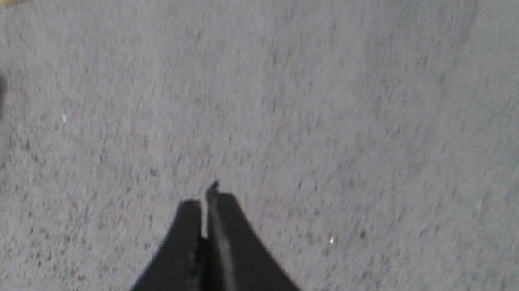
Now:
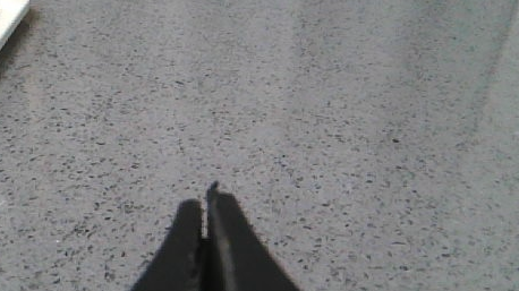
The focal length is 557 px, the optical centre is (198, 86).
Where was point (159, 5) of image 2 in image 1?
[126, 45]
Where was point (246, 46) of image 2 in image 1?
[217, 103]
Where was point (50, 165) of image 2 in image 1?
out of view
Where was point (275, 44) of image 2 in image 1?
[246, 95]
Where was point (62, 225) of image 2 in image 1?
out of view
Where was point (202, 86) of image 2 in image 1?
[175, 175]
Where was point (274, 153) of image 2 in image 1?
hidden
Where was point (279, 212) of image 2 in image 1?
out of view
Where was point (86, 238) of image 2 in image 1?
out of view
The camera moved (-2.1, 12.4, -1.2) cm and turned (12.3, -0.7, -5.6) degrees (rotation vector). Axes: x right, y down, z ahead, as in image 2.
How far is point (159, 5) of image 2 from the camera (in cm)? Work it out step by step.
Match in image 1: (126, 45)
Lens distortion: small
With the camera's turn undone = (126, 45) rotated by (-12.3, 0.7, 5.6) degrees = (131, 158)
Shift in y = 158 - 5 = 153 px
Pixels from centre = 158 - 86 = 72 px
Depth = (focal length × move down - pixels from centre × move ahead) / shift = (557 × 12.4 - 72 × (-1.2)) / 153 = (6906.8 - (-86.4)) / 153 = 6993.2 / 153 = 45.7 cm
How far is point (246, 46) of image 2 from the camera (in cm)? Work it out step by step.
Match in image 1: (217, 103)
Lens distortion: small
With the camera's turn undone = (217, 103) rotated by (-12.3, 0.7, 5.6) degrees = (217, 227)
Shift in y = 227 - 46 = 181 px
Pixels from centre = 227 - 86 = 141 px
Depth = (focal length × move down - pixels from centre × move ahead) / shift = (557 × 12.4 - 141 × (-1.2)) / 181 = (6906.8 - (-169.2)) / 181 = 7076 / 181 = 39.1 cm
